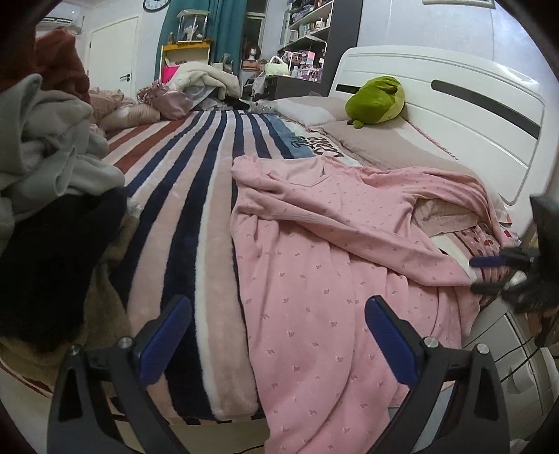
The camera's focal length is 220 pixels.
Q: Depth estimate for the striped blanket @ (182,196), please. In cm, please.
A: 31.5cm
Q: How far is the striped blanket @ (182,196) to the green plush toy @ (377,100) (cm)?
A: 74.6cm
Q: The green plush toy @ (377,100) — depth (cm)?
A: 61.4cm
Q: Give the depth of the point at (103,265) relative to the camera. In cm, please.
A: 14.9cm
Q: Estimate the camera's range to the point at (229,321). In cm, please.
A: 16.6cm
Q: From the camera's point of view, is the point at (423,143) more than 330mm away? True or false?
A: true
